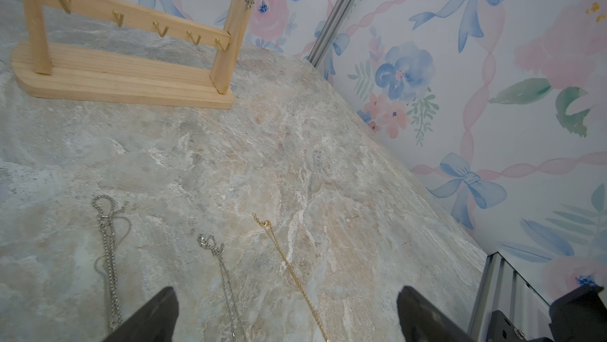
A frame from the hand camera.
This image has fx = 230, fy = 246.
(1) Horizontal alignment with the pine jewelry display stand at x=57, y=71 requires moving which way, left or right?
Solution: Left, I think.
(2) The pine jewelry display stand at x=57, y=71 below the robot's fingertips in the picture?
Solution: No.
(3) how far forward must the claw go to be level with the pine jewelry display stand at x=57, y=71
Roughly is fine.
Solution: 21 cm along the approach axis.
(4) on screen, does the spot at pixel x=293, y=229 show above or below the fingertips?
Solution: In the picture, the spot at pixel x=293, y=229 is above the fingertips.
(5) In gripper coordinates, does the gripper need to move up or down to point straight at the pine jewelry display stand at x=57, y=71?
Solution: Shift up.
